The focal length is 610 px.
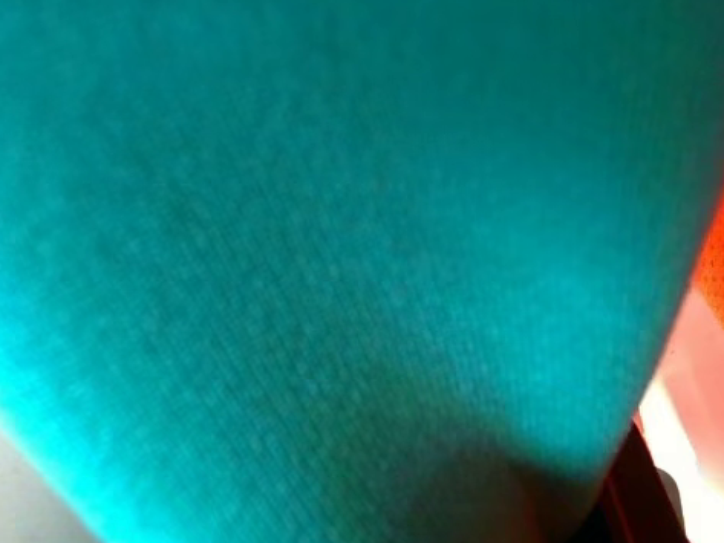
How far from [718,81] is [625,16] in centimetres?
1.2

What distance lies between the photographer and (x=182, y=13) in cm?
4.8

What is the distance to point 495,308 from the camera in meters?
0.06

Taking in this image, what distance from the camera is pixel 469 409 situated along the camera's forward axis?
0.06m

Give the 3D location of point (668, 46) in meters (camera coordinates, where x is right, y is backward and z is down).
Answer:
(0.028, -0.053, -0.021)

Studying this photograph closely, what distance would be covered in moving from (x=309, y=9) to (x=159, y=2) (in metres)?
0.01

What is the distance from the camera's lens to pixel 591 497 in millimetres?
64

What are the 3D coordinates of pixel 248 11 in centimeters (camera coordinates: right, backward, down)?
(-0.9, -4.8, -2.1)

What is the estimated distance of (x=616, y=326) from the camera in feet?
0.19

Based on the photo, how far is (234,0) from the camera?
0.05 meters

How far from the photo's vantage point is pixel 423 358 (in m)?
0.06

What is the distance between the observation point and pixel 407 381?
0.06 metres

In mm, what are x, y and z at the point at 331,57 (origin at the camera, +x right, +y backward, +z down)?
(-2, -50, -18)

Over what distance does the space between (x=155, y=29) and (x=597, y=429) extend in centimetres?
5.6

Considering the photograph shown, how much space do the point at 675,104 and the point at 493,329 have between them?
2.7 centimetres

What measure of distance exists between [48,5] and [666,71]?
52 millimetres

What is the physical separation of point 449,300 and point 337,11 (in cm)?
2.7

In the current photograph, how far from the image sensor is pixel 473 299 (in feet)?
0.18
